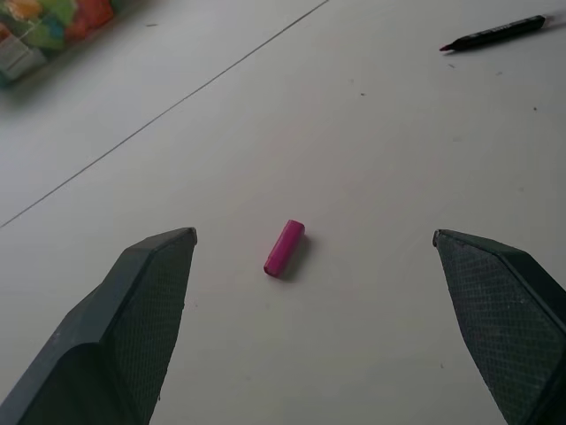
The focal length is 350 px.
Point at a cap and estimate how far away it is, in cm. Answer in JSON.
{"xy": [284, 247], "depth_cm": 19.2}
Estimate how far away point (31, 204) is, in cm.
24.0
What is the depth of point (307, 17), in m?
0.370
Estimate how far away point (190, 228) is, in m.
0.099
